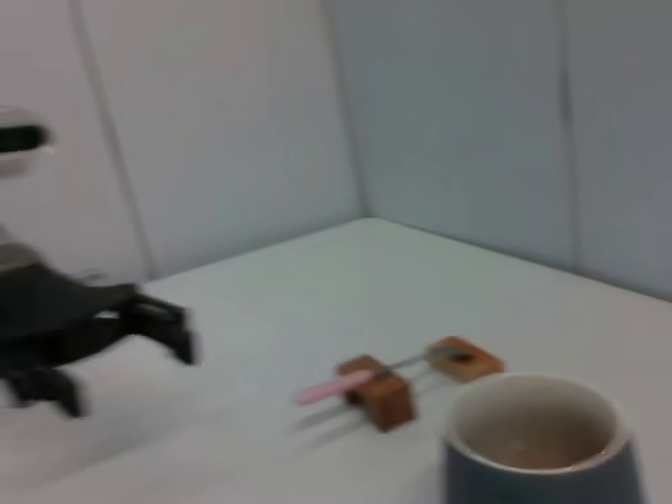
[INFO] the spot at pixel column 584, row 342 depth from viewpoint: 0.52 metres
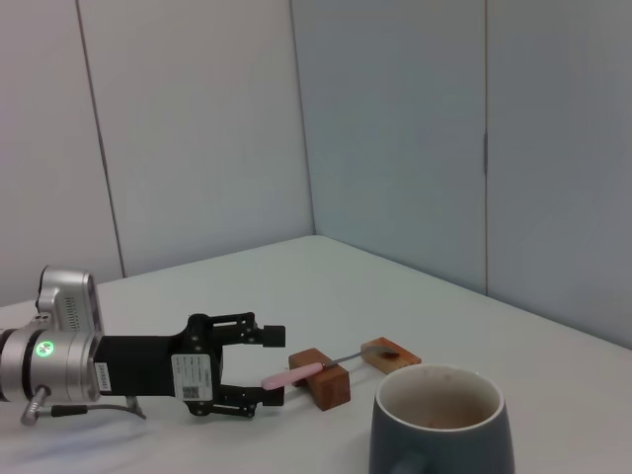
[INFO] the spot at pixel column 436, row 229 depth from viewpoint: 0.80 metres
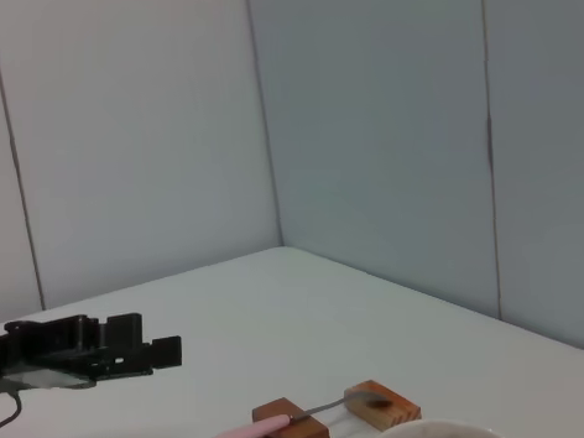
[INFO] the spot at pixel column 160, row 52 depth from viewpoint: 0.96 metres
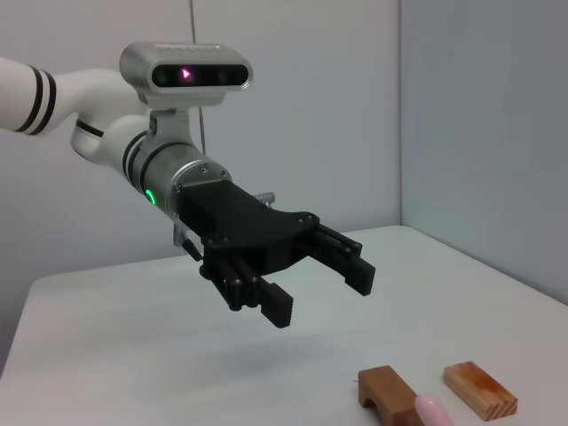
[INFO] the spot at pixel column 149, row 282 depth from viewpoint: 0.73 metres
